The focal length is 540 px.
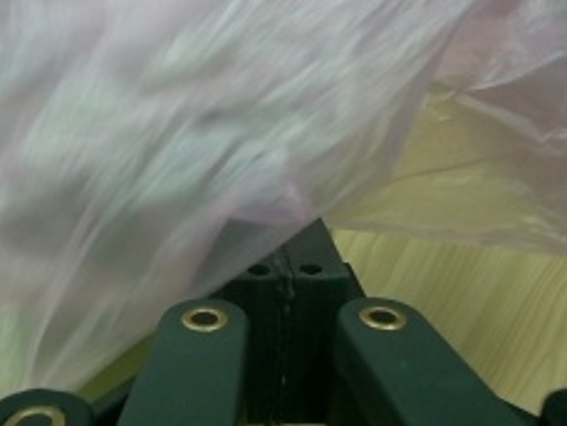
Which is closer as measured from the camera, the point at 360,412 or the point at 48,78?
the point at 360,412

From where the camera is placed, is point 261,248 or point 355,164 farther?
point 355,164

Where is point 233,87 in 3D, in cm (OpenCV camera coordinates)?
(-1.2, -3.0, 12.9)

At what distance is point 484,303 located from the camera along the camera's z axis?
322 millimetres

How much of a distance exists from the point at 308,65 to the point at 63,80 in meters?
0.059

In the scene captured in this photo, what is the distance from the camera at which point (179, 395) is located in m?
0.060

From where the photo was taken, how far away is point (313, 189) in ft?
0.391

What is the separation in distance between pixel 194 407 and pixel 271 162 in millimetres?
68

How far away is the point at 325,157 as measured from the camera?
0.403 feet

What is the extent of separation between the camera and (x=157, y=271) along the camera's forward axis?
10.4cm

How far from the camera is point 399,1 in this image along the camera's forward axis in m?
0.138

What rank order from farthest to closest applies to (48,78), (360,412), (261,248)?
(48,78), (261,248), (360,412)

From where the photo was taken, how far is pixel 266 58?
0.134 meters

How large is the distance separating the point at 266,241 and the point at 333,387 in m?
0.031

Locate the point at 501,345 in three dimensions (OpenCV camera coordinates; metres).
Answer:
(0.114, 0.071, 0.299)

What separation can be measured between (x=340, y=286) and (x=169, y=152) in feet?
0.162

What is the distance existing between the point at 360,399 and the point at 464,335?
0.832 ft

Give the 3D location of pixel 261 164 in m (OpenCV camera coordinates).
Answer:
(-0.005, -0.010, 0.117)

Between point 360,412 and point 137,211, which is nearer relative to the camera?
point 360,412

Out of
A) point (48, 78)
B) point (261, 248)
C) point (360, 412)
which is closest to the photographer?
point (360, 412)

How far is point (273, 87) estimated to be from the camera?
0.130 meters

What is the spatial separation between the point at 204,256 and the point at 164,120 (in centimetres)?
3.5

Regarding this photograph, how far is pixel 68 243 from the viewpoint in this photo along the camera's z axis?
0.106 metres
